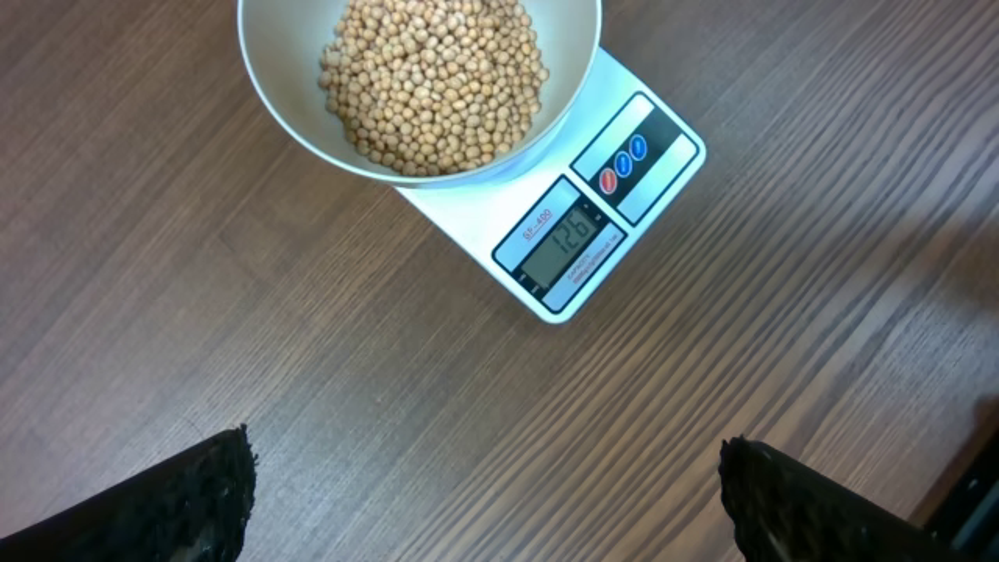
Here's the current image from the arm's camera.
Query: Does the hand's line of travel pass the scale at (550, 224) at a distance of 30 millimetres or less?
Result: No.
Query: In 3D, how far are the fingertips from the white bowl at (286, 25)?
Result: Approx. 250 millimetres.
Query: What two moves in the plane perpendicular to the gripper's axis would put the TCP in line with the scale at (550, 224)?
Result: Right: 30 millimetres; down: 30 millimetres.
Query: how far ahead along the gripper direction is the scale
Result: Approx. 219 millimetres.
